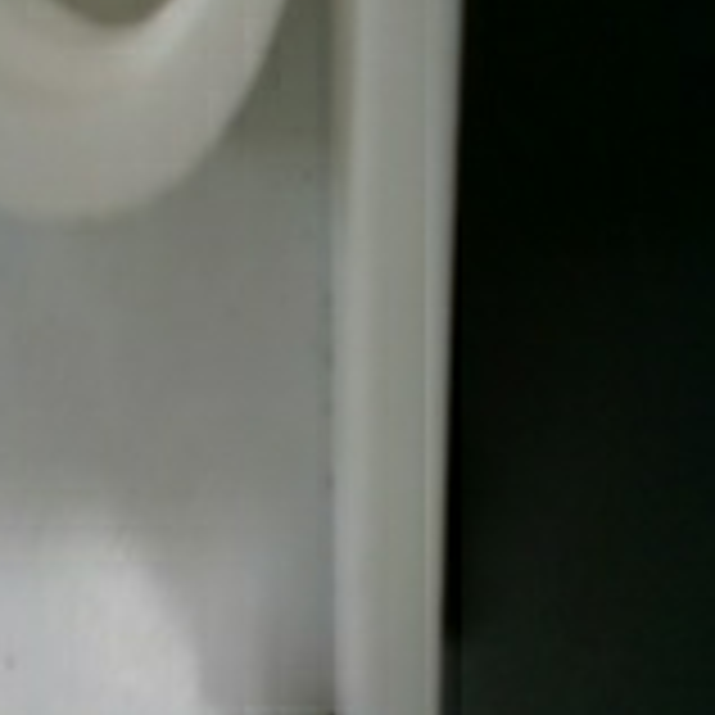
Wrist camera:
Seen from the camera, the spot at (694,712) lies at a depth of 111 millimeters.
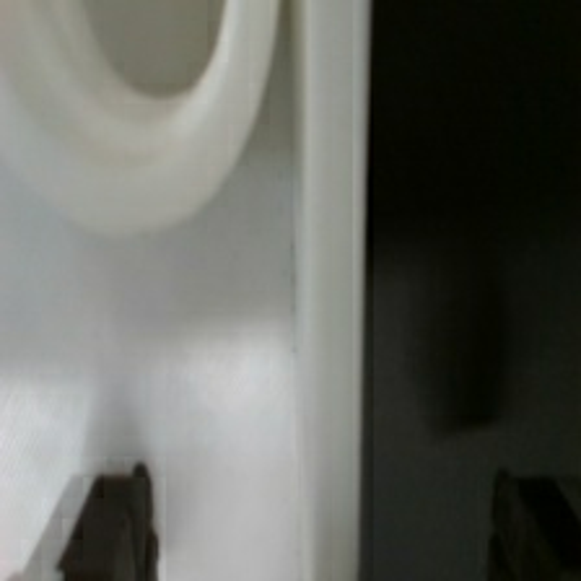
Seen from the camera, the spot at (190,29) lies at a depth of 67 millimeters.
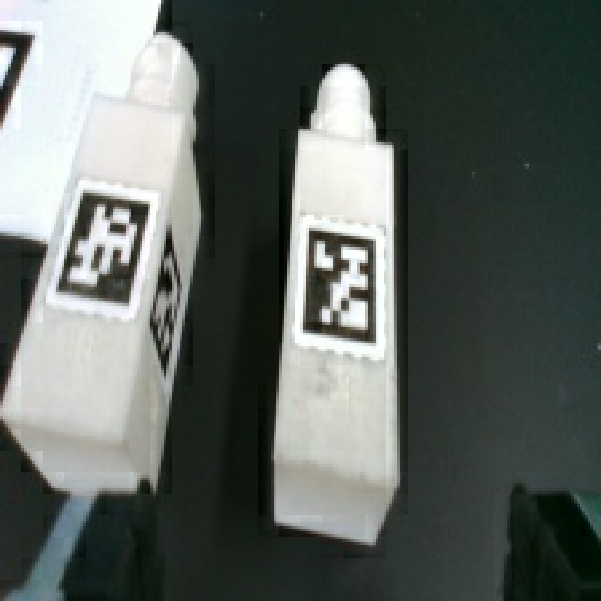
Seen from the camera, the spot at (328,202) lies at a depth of 126 millimeters.
